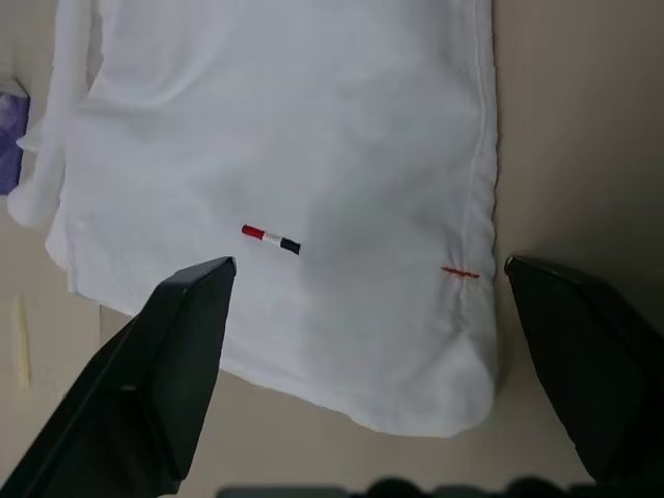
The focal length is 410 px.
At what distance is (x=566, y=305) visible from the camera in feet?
0.246

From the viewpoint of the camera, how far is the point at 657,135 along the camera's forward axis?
0.078m

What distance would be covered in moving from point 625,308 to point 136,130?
0.204m

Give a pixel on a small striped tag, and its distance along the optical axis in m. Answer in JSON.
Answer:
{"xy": [271, 239], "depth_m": 0.136}

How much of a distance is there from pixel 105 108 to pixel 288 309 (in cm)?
16.9

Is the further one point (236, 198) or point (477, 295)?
point (236, 198)

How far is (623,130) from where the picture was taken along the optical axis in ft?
0.266

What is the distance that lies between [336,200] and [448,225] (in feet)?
0.107

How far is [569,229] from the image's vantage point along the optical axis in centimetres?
8.8

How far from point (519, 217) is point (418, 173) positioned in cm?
2.6

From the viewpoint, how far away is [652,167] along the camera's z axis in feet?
0.258

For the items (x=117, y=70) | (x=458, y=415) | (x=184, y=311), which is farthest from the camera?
(x=117, y=70)

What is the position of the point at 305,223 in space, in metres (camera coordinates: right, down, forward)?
(-0.008, -0.008, 0.125)

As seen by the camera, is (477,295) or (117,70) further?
(117,70)

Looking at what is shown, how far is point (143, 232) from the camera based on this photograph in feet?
0.638

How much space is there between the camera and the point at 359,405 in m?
0.114

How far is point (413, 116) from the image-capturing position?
0.331 feet

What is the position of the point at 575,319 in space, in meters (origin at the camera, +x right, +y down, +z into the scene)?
(0.044, 0.012, 0.073)
